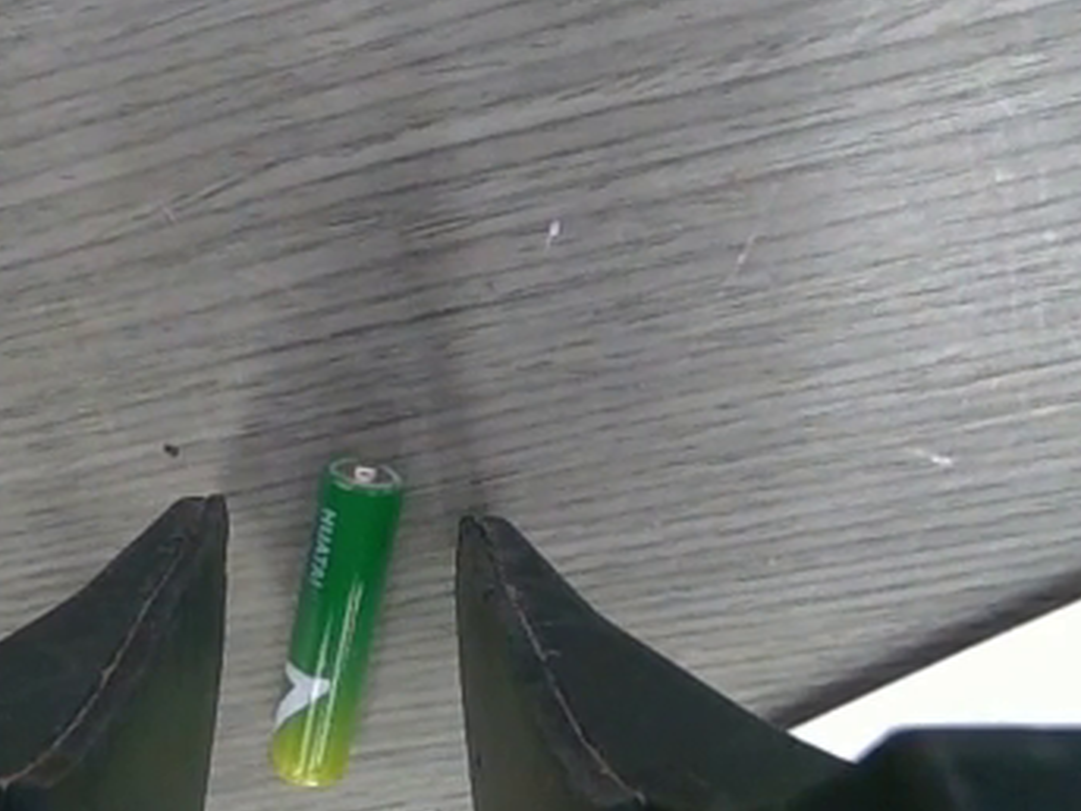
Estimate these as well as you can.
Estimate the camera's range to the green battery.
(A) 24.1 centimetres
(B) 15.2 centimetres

(B) 15.2 centimetres

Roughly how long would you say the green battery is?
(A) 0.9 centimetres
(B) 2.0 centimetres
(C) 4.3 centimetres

(C) 4.3 centimetres

